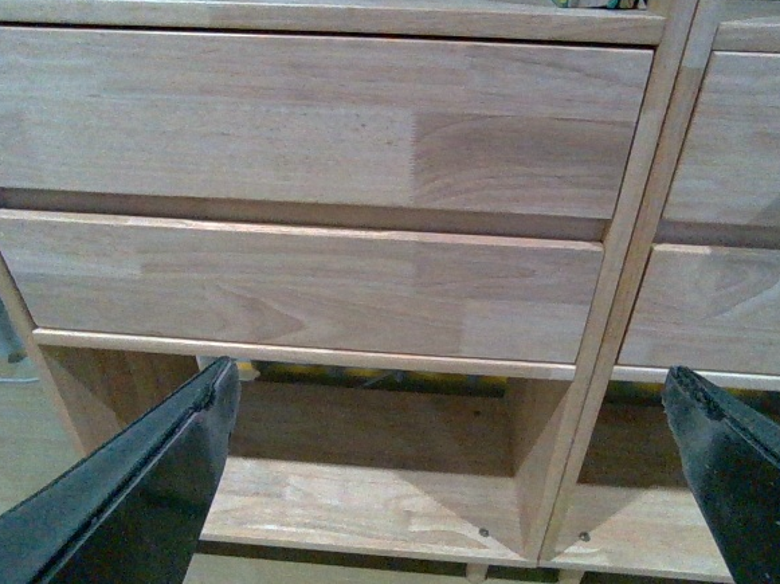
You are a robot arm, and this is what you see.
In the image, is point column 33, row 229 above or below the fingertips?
Above
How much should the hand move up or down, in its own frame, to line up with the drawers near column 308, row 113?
Down: 3.0 cm
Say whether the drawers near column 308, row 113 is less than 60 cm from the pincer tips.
Yep
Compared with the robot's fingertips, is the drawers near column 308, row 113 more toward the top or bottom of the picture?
Top
